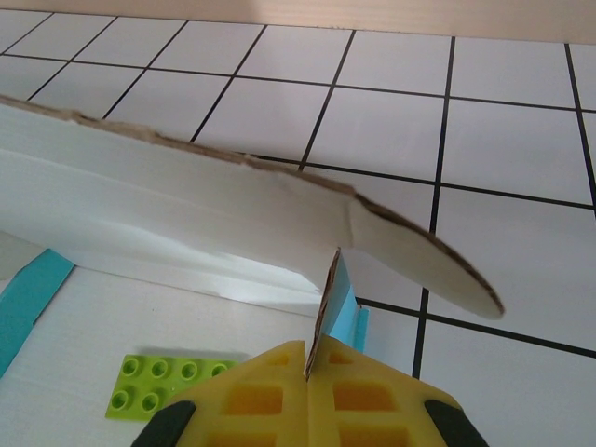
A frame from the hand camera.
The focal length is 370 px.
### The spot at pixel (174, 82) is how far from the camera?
36.3 cm.

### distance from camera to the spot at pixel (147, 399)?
18.5 cm.

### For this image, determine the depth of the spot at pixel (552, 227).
23.2 cm.

